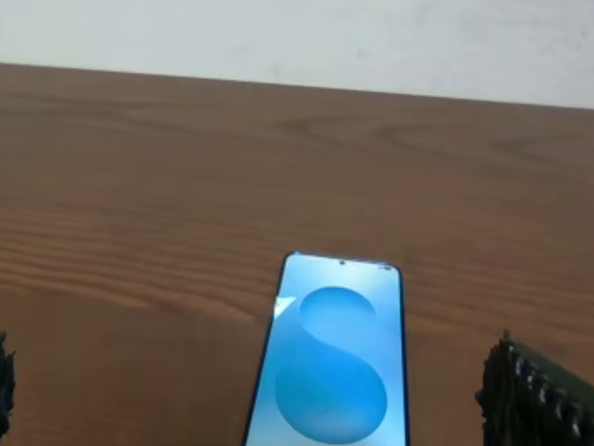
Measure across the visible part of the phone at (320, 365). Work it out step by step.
Physical span ≈ 7.4 cm
Opposite edges: (261, 365), (404, 365)
Span in pixels = 404 − 261 = 143 px
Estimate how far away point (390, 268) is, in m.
0.350
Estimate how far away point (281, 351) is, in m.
0.296
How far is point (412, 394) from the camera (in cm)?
28.4
